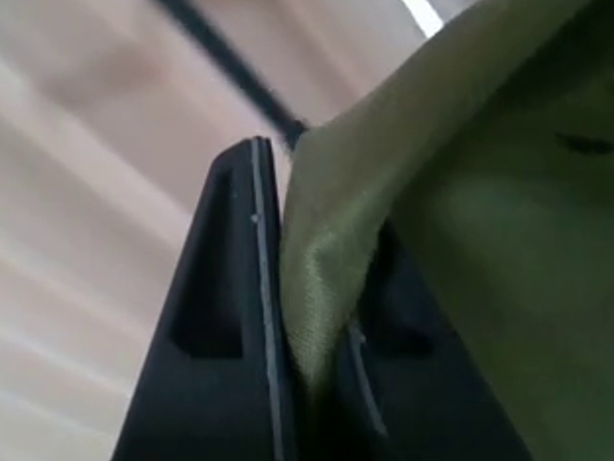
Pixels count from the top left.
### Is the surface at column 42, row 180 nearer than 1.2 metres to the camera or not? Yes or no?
Yes

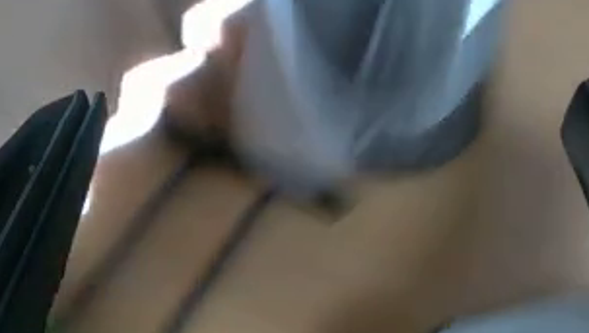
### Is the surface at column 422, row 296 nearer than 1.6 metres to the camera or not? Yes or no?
Yes

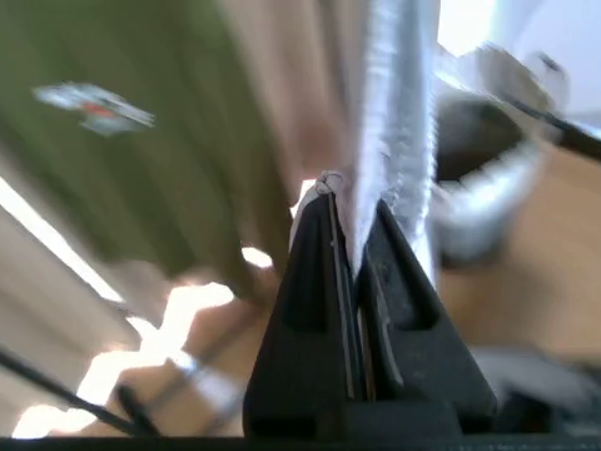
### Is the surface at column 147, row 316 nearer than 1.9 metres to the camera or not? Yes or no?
Yes

